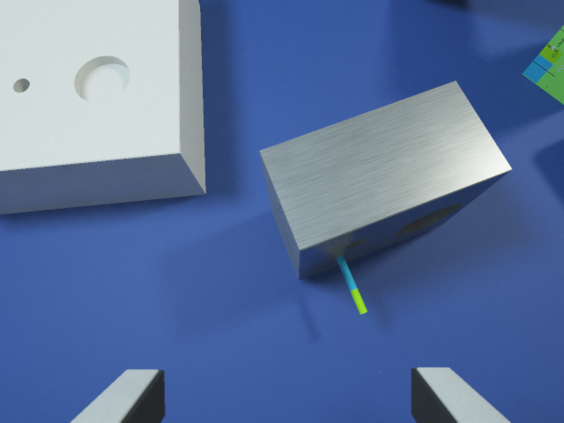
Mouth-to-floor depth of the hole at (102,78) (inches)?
0.3
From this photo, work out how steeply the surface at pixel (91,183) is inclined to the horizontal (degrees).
90
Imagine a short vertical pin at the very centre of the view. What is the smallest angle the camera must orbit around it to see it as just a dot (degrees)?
18
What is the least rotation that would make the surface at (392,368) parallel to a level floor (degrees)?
0
